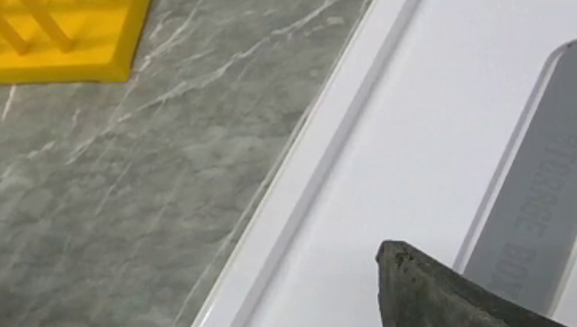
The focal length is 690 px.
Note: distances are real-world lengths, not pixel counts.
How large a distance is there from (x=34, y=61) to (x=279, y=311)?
0.726 ft

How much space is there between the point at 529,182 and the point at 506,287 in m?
0.045

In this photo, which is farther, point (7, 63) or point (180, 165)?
point (7, 63)

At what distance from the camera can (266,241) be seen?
30.3 centimetres

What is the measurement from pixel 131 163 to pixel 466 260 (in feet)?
0.581

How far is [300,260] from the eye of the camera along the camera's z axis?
0.980 ft

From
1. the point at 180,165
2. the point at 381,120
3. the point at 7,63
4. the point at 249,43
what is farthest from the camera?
the point at 7,63

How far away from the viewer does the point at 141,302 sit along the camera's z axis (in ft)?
1.050

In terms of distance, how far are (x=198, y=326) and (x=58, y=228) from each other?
0.349 ft

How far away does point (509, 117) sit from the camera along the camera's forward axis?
0.999ft

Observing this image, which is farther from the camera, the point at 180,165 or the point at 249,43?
the point at 249,43

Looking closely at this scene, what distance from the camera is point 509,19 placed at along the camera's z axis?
0.331 m

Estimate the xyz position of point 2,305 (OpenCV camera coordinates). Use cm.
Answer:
(-14.7, 7.3, 33.9)

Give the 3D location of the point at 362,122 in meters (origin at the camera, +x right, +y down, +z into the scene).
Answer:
(0.032, -0.019, 0.324)

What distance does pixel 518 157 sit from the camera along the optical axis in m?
0.294

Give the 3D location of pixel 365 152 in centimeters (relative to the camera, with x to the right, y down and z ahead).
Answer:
(3.3, -0.5, 31.6)

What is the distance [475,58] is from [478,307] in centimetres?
23.6

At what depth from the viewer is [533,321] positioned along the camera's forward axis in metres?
0.102

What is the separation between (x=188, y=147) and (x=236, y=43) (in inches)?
2.66

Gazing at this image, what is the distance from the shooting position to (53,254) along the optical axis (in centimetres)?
34.6

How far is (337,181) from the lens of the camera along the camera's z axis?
31.2 cm

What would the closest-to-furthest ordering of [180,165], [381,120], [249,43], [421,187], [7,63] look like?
[421,187] < [381,120] < [180,165] < [249,43] < [7,63]

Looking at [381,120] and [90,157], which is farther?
[90,157]
